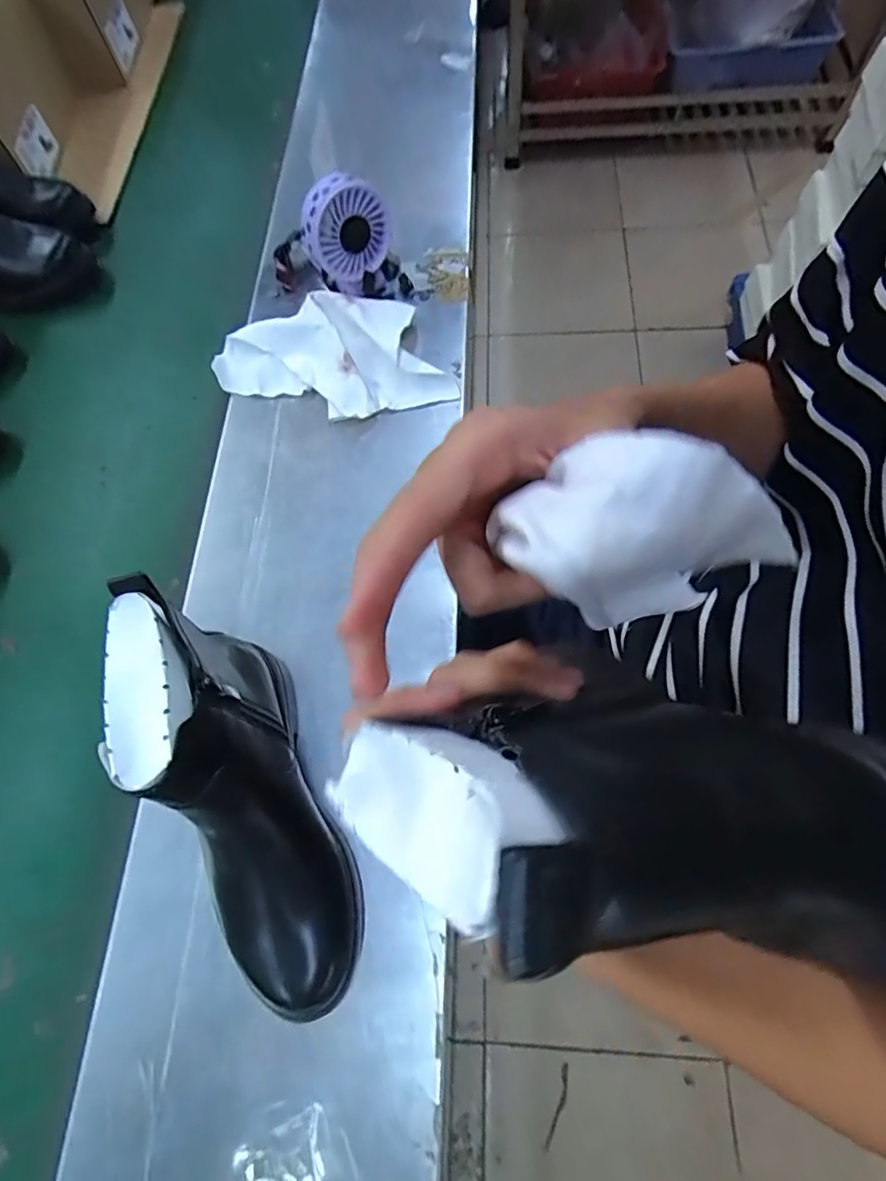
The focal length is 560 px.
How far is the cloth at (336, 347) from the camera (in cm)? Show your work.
Edge pixels: (213, 358), (460, 396)
Physical span ≈ 24.0 cm
Span in the image = √((460 - 213)² + (396 - 358)²) = 250 px
Distance from the camera = focal length · physical span / span in the image = 560 · 24.0 / 250 = 53.8 cm
